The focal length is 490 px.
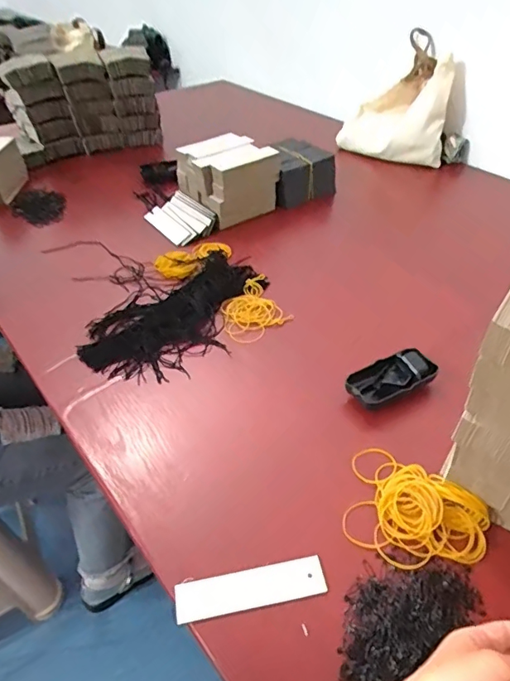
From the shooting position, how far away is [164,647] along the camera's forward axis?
1084 millimetres

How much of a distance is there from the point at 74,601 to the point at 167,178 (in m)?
0.978

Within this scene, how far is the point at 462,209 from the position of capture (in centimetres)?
110.5

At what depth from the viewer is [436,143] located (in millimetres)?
1018

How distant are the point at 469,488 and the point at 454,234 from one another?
79.3cm

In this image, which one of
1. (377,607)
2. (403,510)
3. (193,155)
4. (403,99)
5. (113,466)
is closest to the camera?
(377,607)

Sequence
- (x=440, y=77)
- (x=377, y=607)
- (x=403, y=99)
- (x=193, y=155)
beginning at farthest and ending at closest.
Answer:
(x=403, y=99) > (x=440, y=77) > (x=193, y=155) > (x=377, y=607)

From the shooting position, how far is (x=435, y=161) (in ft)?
3.427

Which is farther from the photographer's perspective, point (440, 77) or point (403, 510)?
point (440, 77)

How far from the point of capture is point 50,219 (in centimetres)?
95.8

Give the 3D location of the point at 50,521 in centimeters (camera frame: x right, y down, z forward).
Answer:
(-57.9, 51.4, 139.6)

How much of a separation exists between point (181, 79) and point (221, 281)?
1.400 meters

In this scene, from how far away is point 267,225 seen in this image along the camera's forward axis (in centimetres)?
86.9

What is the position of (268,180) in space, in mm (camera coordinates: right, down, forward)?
(24, -281, 878)

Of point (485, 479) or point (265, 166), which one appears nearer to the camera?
point (485, 479)

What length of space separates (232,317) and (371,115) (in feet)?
2.180

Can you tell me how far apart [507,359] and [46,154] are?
1.074m

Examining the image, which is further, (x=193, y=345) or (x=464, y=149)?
(x=464, y=149)

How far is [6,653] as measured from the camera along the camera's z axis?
1064 millimetres

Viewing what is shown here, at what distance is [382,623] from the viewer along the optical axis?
0.385m

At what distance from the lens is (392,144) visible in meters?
1.037

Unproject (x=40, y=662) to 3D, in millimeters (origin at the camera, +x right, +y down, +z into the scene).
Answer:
(-460, 688, 1043)

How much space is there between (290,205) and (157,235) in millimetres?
336
